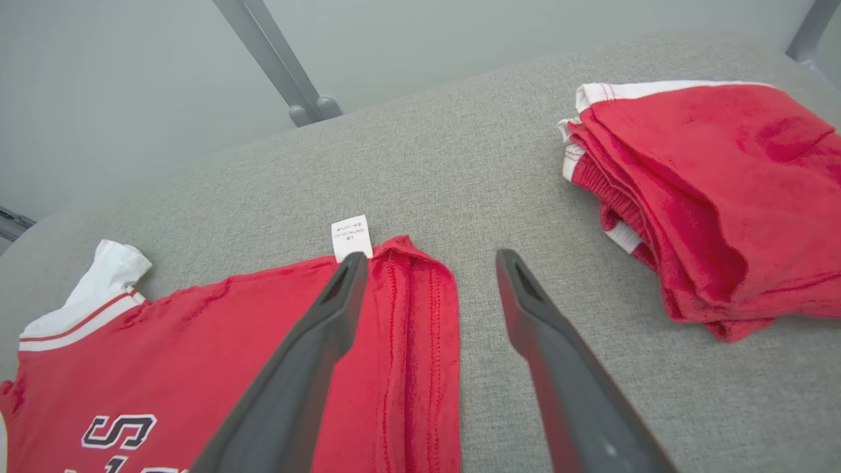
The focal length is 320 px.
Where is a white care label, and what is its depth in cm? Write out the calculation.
Position in the image: (351, 237)
Edge pixels: (332, 243), (369, 235)
Size in pixels = sqrt((369 - 332)^2 + (243 - 235)^2) = 38 px
Actual size: about 2.8 cm
Depth = focal length * actual size / size in pixels = 320 * 2.8 / 38 = 23.6 cm
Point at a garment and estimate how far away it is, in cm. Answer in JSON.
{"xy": [702, 156], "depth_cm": 16.2}
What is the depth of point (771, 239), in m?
0.127
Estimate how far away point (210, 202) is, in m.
0.342
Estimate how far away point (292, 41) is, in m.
0.580
